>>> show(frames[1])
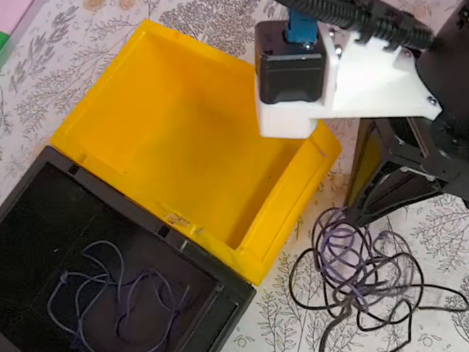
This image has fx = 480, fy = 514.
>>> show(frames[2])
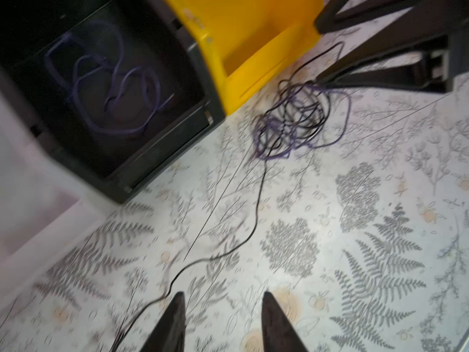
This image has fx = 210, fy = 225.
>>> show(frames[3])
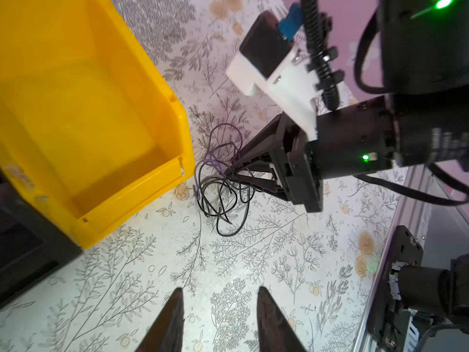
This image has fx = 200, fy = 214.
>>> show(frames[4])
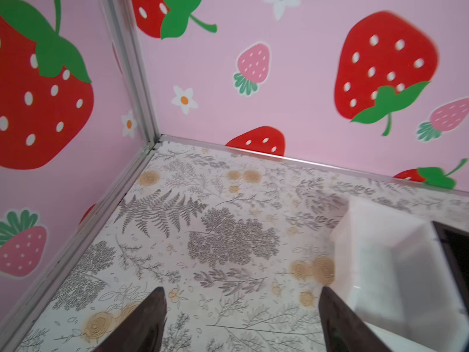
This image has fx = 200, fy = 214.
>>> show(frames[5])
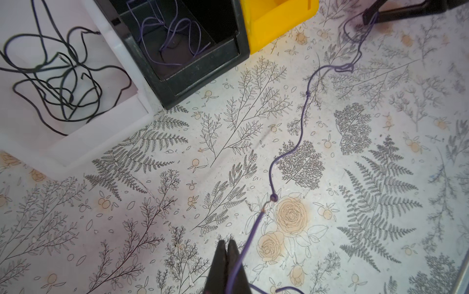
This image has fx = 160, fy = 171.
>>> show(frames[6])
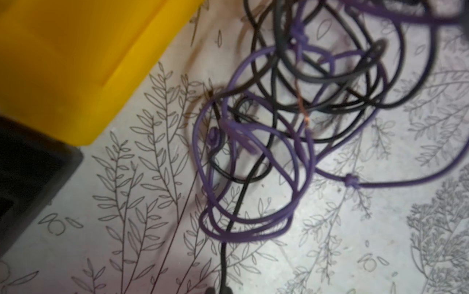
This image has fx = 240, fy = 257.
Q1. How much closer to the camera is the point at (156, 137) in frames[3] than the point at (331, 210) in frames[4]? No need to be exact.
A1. 146 millimetres

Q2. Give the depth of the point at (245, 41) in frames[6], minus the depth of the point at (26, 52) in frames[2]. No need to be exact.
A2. -99 millimetres

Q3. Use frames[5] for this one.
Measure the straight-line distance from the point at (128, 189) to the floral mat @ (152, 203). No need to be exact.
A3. 32 millimetres

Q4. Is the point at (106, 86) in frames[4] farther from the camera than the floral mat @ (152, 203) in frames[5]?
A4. yes

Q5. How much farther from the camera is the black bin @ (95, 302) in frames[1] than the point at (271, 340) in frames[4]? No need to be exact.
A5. 166 millimetres

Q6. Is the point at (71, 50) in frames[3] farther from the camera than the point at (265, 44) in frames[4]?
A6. no

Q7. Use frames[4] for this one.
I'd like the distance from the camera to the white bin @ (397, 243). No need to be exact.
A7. 316 millimetres

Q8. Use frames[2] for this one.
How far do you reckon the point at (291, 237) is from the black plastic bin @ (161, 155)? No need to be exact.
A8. 148 millimetres

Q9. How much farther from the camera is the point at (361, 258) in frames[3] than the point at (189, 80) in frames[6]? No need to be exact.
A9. 233 millimetres

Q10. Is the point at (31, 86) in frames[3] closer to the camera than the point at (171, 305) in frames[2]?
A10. no

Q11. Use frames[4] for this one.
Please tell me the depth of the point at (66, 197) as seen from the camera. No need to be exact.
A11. 374 millimetres

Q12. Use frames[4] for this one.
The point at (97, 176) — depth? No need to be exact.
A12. 411 millimetres

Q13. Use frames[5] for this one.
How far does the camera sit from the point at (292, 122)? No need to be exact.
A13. 210 millimetres

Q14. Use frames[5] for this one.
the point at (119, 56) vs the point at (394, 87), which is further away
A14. the point at (394, 87)

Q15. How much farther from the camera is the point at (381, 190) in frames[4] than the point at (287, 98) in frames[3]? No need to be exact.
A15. 258 millimetres

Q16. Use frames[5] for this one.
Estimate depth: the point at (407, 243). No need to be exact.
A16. 185 millimetres

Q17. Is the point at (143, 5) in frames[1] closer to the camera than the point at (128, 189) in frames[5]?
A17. no

